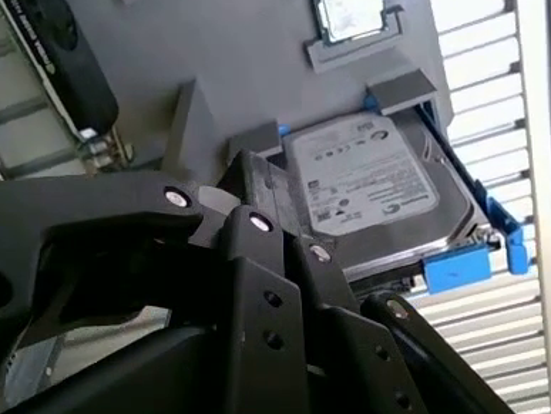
pixel <308, 191> distance from lens = 30.0 cm
pixel <241, 403> distance from viewpoint = 6.7 cm
camera depth of the square processor chip @ <352, 3> = 31.3 cm
